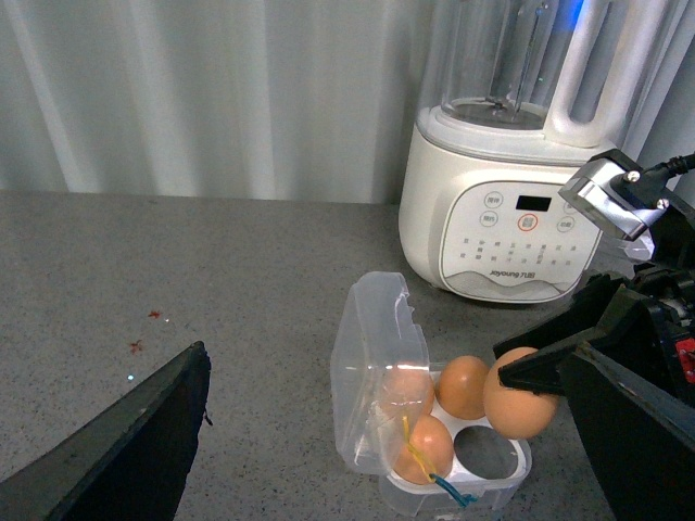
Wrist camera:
Check whether the box at (x=363, y=436) sits less than 31 centimeters away from the jaw tips. Answer yes or no.
Answer:
yes
